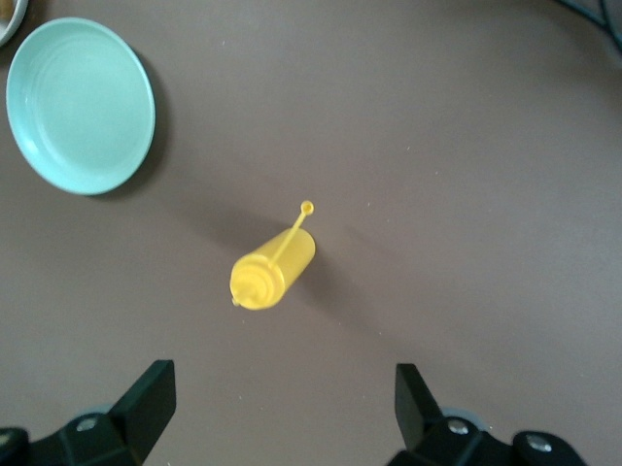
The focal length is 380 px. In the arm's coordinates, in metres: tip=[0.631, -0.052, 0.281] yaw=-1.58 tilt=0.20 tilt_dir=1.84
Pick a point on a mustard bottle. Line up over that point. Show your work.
Mustard bottle: pixel (271, 270)
Spot straight below the gripper: (346, 246)
Offset right in the picture ≈ -0.048 m
Offset up in the picture ≈ 0.007 m, after correcting for the viewing angle (in raw pixels, the point is below the landing spot)
Picture right, in the arm's axes = (cos(yaw), sin(yaw)) = (cos(-1.58), sin(-1.58)) = (-0.009, -1.000)
Picture up, in the arm's axes = (-sin(yaw), cos(yaw)) = (1.000, -0.009)
Move = offset right × picture right + offset up × picture up = -0.048 × (-0.009, -1.000) + 0.007 × (1.000, -0.009) = (0.007, 0.048) m
Goal = tip + move = (0.631, -0.052) + (0.007, 0.048) = (0.638, -0.004) m
Distance to move = √(0.007² + 0.048²) = 0.049 m
Already lined up (within 0.02 m)? 0.049 ≥ 0.02, so no
